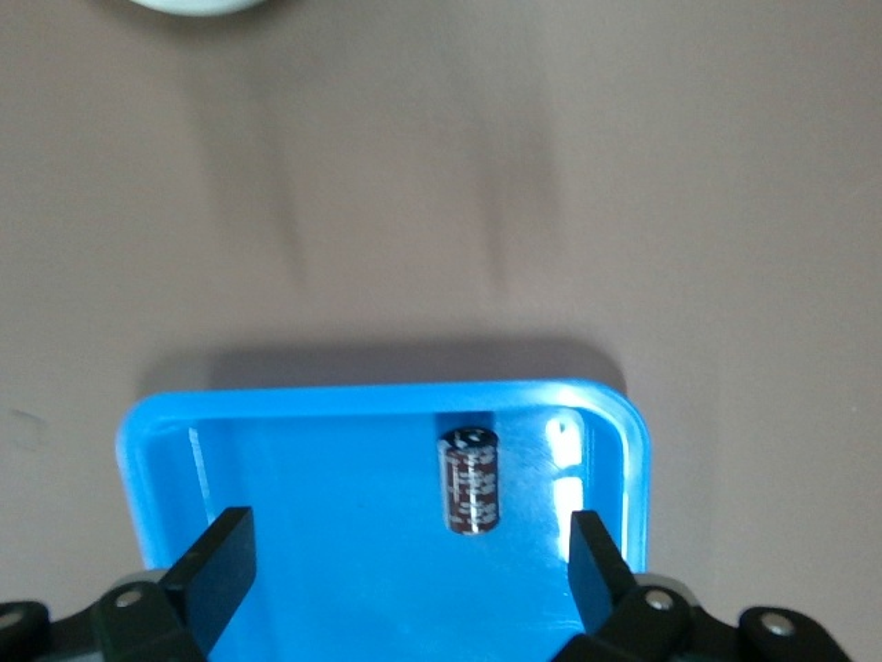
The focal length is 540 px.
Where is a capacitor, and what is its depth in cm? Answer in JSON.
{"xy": [469, 479], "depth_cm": 25.5}
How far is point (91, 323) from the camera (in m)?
0.287
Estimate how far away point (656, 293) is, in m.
0.255
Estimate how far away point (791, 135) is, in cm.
23.1
